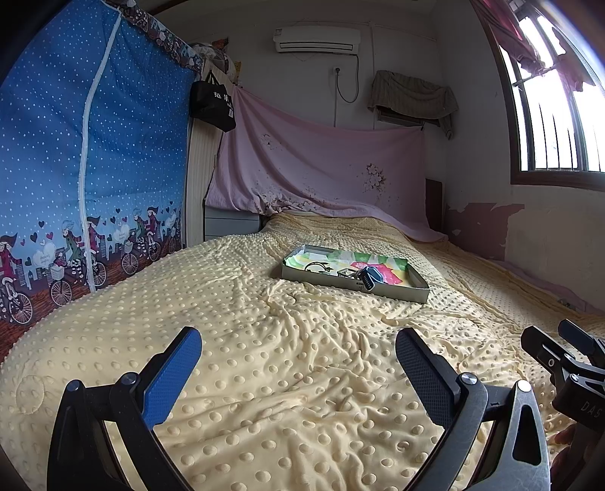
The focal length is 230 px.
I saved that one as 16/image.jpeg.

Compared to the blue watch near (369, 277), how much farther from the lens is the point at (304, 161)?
Just about 129.2 cm.
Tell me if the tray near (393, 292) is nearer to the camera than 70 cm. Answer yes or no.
Yes
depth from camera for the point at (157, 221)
Somewhere near 97.1 cm.
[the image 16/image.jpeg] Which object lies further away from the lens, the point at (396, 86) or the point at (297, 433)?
The point at (396, 86) is farther.
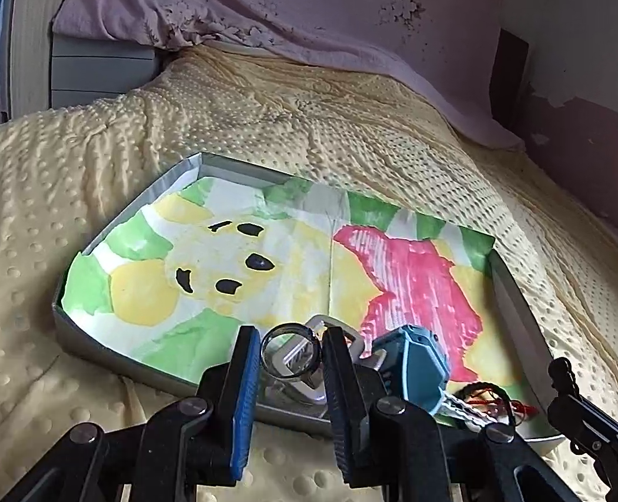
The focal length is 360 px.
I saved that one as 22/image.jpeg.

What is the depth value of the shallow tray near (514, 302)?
31.9 cm, roughly.
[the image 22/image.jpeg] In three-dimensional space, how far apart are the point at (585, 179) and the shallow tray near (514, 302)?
roughly 110.1 cm
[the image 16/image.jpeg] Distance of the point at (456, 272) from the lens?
91.7 cm or so.
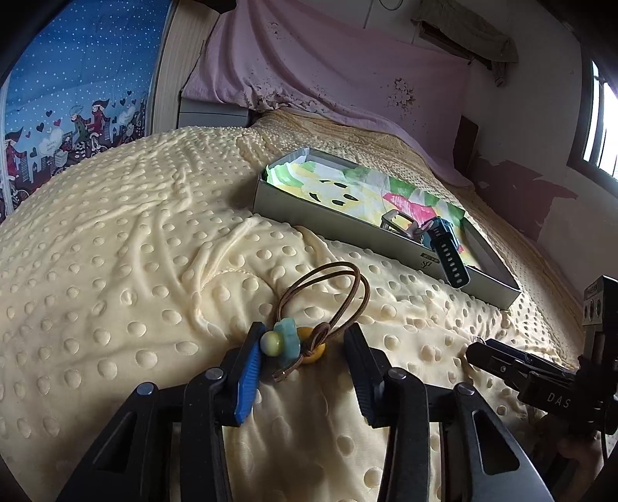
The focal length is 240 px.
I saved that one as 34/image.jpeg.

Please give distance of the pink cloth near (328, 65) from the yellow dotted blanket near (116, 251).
About 158.2 cm, straight-line.
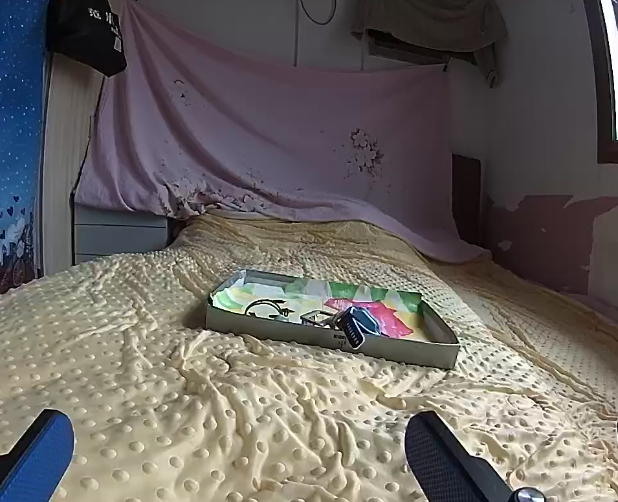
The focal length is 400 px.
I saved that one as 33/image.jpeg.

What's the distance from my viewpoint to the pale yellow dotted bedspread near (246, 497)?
About 22.5 cm.
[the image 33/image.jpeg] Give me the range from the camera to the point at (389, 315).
The camera is 69.5 cm from the point at (389, 315).
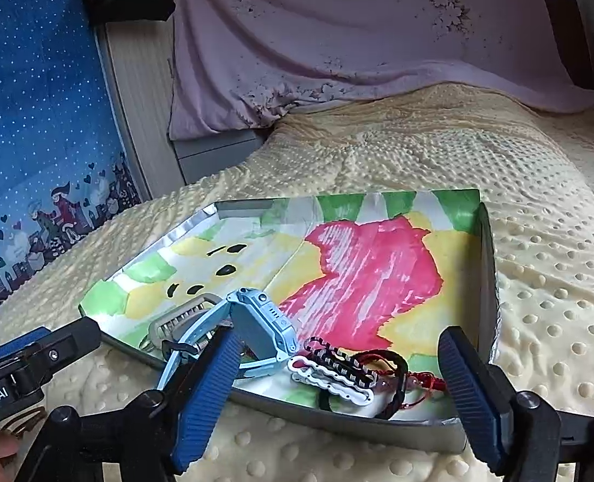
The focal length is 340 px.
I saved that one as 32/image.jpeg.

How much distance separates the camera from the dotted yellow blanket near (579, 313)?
That's 16.2 cm.
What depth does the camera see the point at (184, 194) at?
The point at (184, 194) sits about 61.2 cm away.
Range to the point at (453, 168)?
Somewhere near 46.0 cm.
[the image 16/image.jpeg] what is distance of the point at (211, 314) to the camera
Approximately 33.5 cm.
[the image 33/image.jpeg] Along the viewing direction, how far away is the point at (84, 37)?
Approximately 108.5 cm.
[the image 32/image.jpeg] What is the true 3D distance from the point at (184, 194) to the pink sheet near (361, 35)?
That's roughly 109.9 cm.
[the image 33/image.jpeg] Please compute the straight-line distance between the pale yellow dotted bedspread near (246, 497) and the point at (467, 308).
roughly 74.1 cm
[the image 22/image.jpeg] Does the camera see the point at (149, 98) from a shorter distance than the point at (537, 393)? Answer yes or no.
No
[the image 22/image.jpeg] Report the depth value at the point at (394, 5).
I'd say 118.5 cm.
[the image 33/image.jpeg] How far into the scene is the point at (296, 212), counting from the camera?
156.6 cm, roughly.
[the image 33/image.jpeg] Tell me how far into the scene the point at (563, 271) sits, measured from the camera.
Somewhere near 131.0 cm.
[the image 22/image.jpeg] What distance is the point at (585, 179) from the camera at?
I'd say 101.2 cm.
